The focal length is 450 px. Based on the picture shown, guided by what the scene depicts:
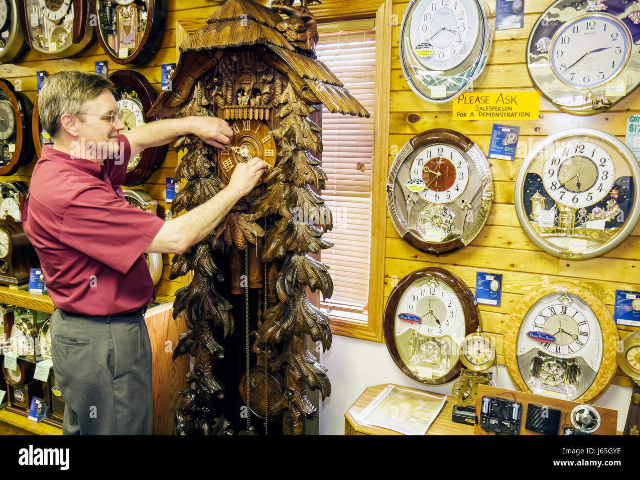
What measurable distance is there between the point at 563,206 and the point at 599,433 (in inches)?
33.3

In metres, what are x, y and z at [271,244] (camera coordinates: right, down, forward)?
(-0.18, 0.02, 1.71)

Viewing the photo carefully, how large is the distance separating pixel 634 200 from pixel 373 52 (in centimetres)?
133

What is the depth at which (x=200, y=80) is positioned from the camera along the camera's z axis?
6.10 feet

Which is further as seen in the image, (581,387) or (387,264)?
(387,264)

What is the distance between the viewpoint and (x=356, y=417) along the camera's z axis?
1905mm

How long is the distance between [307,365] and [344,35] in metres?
1.64

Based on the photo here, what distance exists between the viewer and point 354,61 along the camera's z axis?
91.0 inches

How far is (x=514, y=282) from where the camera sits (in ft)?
6.43

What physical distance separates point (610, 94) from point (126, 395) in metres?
2.17

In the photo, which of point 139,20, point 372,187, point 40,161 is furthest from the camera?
point 139,20

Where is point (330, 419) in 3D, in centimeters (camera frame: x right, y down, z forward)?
(6, 96, 242)

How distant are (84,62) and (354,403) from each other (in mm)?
2786

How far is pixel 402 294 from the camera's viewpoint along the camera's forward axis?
2.12 m

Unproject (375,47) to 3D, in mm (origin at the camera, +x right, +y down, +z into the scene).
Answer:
(271, -942, 2209)

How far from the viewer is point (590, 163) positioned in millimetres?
1747

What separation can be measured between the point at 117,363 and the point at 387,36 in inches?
72.1

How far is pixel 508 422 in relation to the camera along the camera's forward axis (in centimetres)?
172

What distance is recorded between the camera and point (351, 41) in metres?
2.30

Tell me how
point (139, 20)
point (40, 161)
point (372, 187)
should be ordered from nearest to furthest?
point (40, 161) < point (372, 187) < point (139, 20)

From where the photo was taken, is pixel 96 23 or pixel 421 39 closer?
pixel 421 39

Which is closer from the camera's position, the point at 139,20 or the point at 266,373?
the point at 266,373
